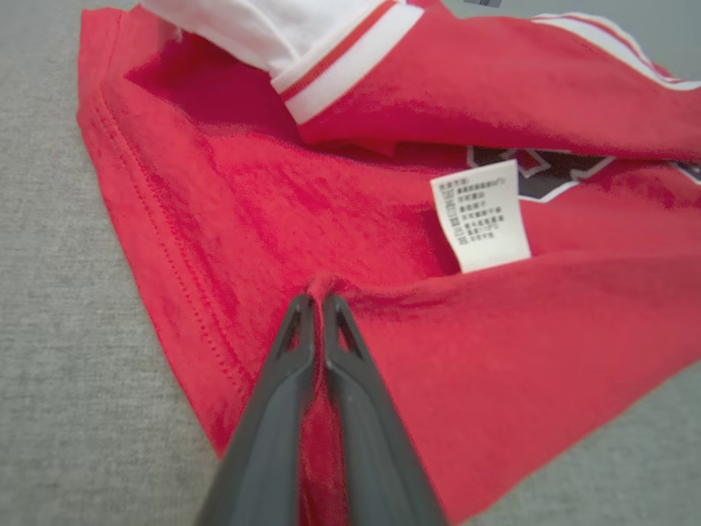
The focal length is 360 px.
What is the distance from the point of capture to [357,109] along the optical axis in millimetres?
127

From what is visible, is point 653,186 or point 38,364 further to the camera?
point 653,186

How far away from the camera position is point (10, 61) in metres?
0.161

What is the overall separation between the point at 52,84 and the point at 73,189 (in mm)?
74

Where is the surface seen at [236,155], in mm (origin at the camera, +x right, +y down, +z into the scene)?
(-44, -42, 138)

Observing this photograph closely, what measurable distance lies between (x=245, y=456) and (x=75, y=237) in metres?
0.101

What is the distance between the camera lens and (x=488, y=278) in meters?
0.117

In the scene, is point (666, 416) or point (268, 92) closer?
point (666, 416)

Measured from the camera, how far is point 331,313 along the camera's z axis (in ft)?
0.304

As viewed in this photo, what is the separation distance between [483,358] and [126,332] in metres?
0.107

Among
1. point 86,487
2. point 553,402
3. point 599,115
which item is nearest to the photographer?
point 86,487

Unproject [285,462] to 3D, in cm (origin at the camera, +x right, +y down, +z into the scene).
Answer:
(-1.1, 3.4, 5.8)

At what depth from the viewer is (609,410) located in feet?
0.369

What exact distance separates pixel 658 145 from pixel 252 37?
0.542 feet

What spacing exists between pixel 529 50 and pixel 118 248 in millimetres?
183

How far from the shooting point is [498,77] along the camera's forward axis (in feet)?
0.444

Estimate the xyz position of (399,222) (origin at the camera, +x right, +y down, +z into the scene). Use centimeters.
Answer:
(1.8, -1.5, 13.5)

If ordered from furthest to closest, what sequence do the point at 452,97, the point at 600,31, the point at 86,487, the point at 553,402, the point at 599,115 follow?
the point at 600,31
the point at 599,115
the point at 452,97
the point at 553,402
the point at 86,487

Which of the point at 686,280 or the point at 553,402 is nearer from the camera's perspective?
the point at 553,402

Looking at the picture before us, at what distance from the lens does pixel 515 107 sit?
0.135 m

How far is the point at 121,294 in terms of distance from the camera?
0.341 ft

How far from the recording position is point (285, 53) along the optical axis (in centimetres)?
11.7
